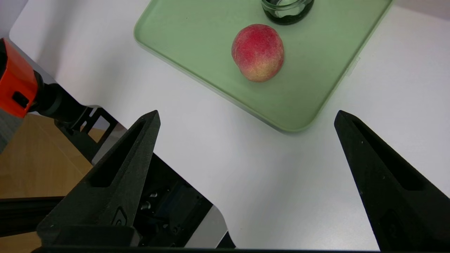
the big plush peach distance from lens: 284 millimeters.
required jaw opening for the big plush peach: 66 millimeters.
